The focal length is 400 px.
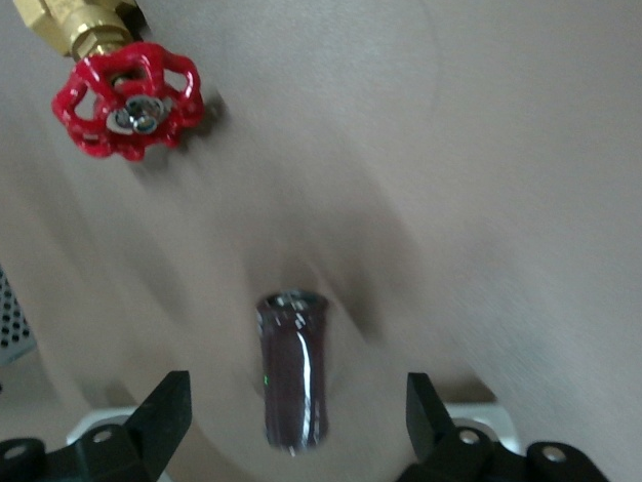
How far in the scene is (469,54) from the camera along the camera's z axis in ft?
0.502

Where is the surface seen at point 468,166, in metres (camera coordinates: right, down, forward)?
(0.060, -0.030, 0.161)

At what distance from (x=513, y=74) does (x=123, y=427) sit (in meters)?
0.180

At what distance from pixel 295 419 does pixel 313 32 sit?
0.158 meters

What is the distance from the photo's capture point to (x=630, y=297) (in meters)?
0.163

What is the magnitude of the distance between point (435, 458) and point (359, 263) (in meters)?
0.092

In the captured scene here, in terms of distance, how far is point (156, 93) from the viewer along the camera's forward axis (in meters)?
0.133

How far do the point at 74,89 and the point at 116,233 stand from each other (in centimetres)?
7.8

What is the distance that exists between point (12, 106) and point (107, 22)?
7.3 cm

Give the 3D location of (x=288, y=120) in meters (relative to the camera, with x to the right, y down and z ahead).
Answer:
(-0.013, -0.050, 0.166)

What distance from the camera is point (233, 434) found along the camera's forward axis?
199 mm

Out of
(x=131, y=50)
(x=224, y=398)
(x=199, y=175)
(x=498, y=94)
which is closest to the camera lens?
(x=131, y=50)

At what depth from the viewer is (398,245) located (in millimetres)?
170

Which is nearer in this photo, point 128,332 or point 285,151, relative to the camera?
point 285,151

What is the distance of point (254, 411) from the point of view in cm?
19.5

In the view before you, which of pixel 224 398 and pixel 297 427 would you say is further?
pixel 224 398

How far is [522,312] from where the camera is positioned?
0.169 m

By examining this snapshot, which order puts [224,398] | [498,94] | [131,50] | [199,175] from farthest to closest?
[224,398]
[199,175]
[498,94]
[131,50]

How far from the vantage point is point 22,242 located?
7.57 inches

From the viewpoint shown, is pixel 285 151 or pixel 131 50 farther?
pixel 285 151

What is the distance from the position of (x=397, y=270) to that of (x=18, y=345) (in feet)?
0.615

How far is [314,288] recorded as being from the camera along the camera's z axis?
17.9 cm

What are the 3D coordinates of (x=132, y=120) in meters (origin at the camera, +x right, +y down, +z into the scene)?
(-0.067, -0.043, 0.142)
